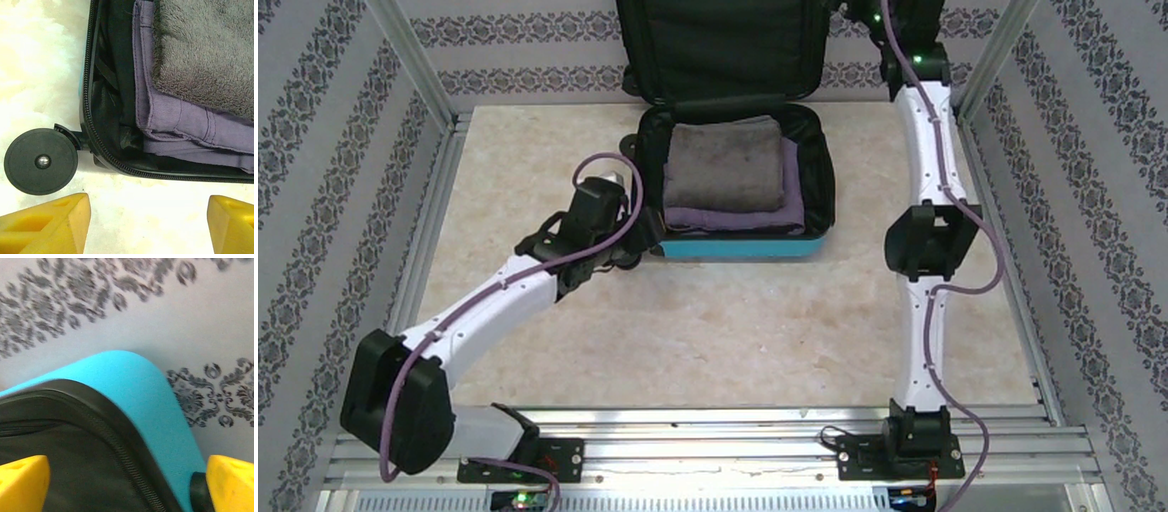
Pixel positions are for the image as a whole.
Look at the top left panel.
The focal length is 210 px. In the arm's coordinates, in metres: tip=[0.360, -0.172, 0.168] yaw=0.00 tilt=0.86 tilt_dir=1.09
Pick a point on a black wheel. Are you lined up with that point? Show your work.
Black wheel: at (41, 161)
Where the gripper would land if lowered vertically: (81, 194)
Gap right in the picture ≈ -0.044 m
Gap up in the picture ≈ 0.027 m
Picture right, in the arm's axes = (cos(yaw), sin(yaw)) = (cos(0.00), sin(0.00)) = (1.000, 0.000)
Picture up, in the arm's axes = (-sin(yaw), cos(yaw)) = (0.000, 1.000)
Move = gap right × picture right + gap up × picture up = -0.044 × (1.000, 0.000) + 0.027 × (0.000, 1.000) = (-0.044, 0.027) m
Goal = tip + move = (0.360, -0.172) + (-0.044, 0.027) = (0.316, -0.145) m
Distance to move = √((-0.044)² + 0.027²) = 0.052 m
Lined up (within 0.02 m)? 0.052 ≥ 0.02, so no
